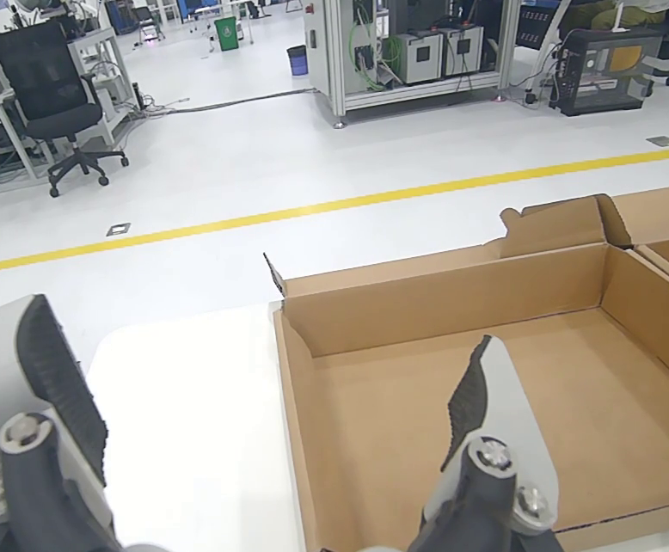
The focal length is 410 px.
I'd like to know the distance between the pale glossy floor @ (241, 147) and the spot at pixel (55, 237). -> The estimated distance from the spot at pixel (55, 237) to the pale glossy floor @ (241, 147) is 1.40 m.
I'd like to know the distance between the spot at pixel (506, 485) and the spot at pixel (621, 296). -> The estimated distance from the spot at pixel (621, 296) to the spot at pixel (506, 485) is 0.40 m.
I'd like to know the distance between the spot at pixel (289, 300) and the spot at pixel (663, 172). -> The estimated distance from the spot at pixel (663, 172) to the spot at pixel (289, 300) is 2.49 m.
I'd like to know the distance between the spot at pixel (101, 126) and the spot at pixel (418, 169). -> The estimated distance from the spot at pixel (418, 169) to the spot at pixel (101, 126) is 2.39 m.
